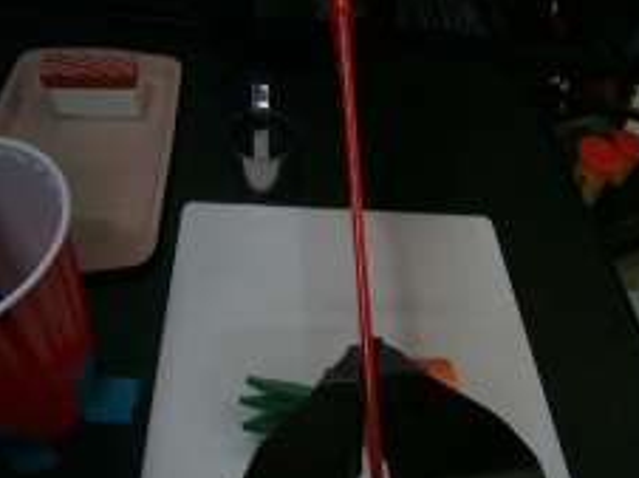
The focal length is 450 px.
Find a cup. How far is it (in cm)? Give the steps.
Position in the image: (261, 142)
Opposite edges: (238, 152), (289, 152)
Apparent span = 289 - 238 = 51 px
Real span: about 4.8 cm
Distance from the camera = focal length * real span / apparent span = 450 * 4.8 / 51 = 42.4 cm
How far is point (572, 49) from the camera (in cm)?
56.0
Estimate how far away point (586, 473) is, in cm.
31.9
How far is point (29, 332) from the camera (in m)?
0.21
